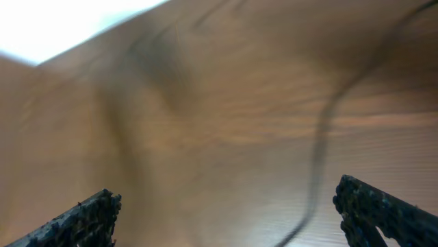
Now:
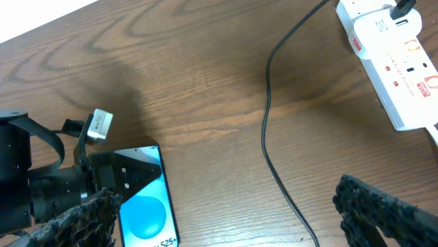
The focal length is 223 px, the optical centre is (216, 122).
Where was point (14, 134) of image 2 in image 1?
moved
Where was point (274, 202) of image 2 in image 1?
hidden
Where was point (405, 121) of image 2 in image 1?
out of view
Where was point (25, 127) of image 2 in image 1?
moved
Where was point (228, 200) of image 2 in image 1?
[323, 209]
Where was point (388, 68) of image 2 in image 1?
out of view
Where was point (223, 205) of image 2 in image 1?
[316, 213]
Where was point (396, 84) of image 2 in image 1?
out of view
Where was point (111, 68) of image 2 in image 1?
[212, 52]
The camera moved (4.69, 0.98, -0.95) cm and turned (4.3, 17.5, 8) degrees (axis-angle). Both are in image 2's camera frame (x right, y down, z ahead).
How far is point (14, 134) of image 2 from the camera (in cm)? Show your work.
Same point in image 1: it moved, so can't triangulate
Estimated depth ≈ 20.9 cm
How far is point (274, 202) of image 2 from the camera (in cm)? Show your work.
Same point in image 1: hidden, so can't triangulate
Estimated depth ≈ 30.7 cm
